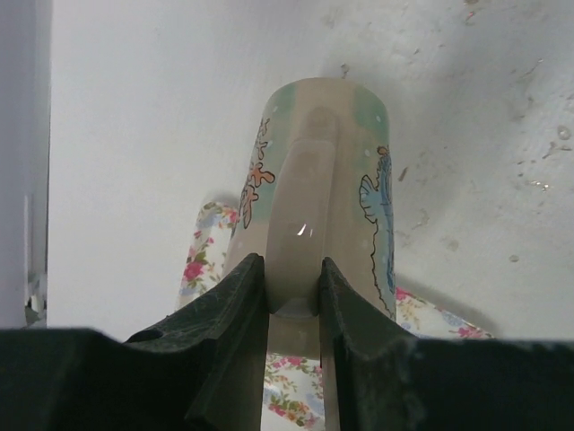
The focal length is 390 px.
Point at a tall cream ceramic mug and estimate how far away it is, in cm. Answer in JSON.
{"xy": [317, 192], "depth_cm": 14.2}
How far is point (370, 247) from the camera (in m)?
0.17
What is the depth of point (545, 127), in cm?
26.6
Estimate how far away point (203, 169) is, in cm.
36.4
